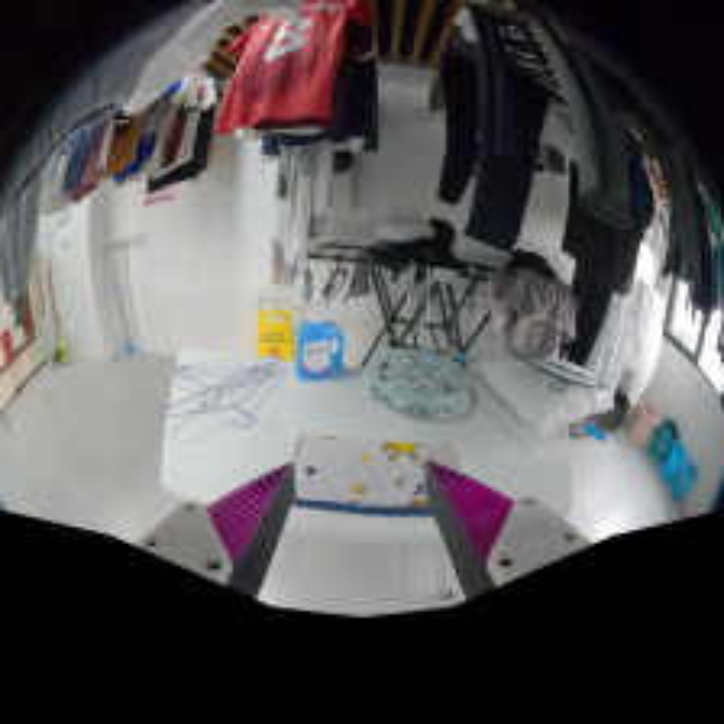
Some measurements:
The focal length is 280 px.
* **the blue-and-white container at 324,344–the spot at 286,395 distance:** 19 cm
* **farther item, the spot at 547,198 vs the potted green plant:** can't see any potted green plant
